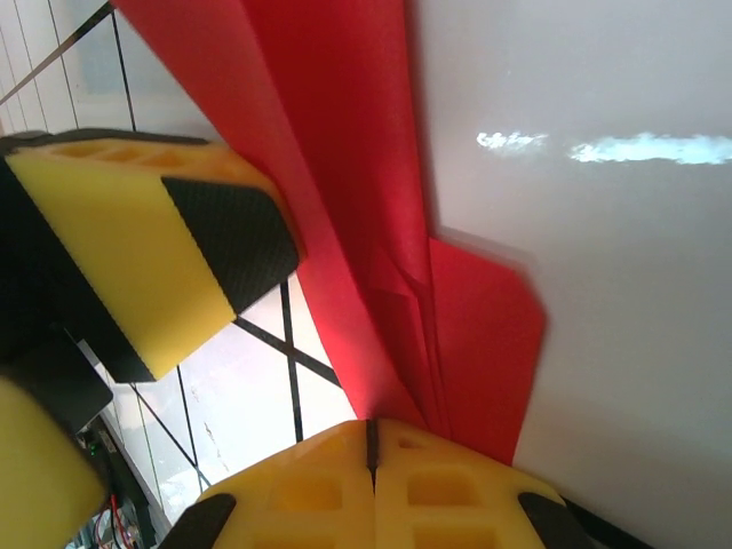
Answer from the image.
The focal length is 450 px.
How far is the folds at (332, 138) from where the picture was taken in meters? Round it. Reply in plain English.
Roughly 0.07 meters.
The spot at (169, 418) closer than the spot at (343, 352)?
no
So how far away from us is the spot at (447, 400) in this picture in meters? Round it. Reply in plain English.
It's about 0.08 meters away.
